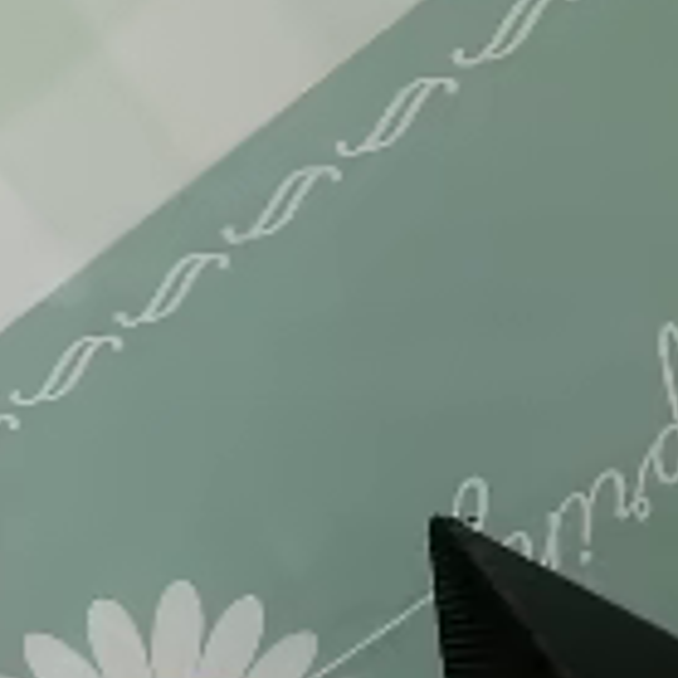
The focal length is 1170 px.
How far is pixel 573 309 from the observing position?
0.307 metres

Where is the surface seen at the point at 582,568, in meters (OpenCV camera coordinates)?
(0.066, 0.063, 0.326)

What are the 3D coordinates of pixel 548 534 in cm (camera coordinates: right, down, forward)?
(5.6, 5.3, 32.2)

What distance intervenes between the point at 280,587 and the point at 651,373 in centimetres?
11.3

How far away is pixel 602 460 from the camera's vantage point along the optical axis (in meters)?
0.319

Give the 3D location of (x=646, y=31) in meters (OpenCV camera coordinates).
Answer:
(0.073, -0.074, 0.292)

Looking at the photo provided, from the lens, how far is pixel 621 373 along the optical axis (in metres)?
0.313

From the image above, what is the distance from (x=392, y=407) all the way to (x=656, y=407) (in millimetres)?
70

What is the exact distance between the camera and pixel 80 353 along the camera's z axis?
0.961ft

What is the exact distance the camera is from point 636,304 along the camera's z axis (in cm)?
30.9

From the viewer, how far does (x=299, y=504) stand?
311 millimetres

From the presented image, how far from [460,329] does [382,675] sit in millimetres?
101

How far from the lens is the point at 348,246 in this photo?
0.968 feet

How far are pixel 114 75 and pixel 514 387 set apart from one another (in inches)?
5.07

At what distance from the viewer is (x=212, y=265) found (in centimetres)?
29.2

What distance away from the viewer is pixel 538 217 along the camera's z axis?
0.300m

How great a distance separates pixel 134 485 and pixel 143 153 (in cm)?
8.7

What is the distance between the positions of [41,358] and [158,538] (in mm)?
58
